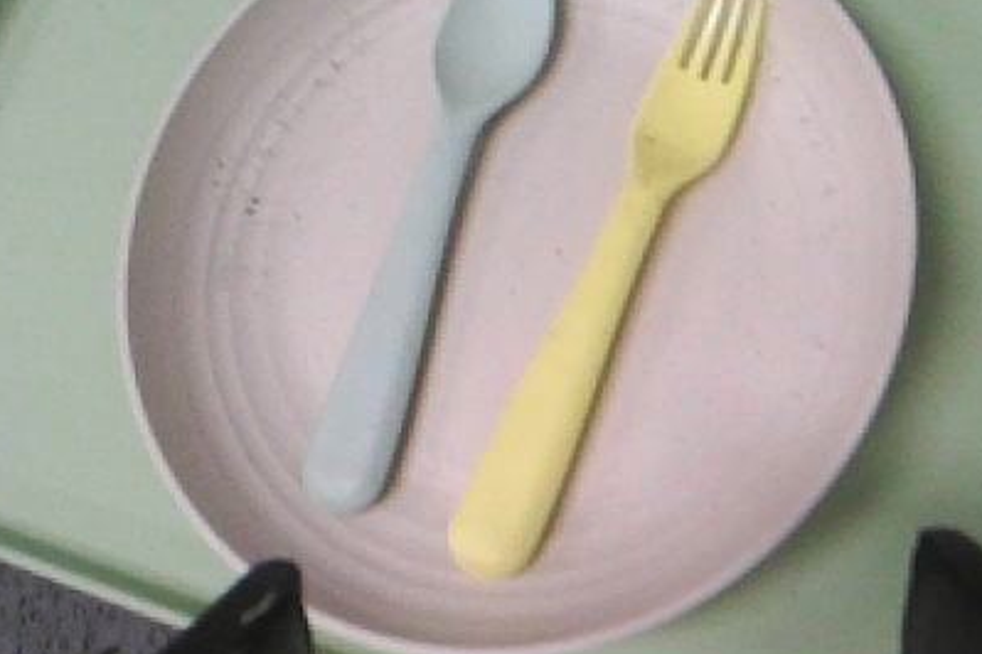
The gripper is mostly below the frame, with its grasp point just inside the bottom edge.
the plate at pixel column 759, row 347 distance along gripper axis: 179 mm
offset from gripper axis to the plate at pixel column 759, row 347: right: 36 mm / down: 44 mm
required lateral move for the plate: right
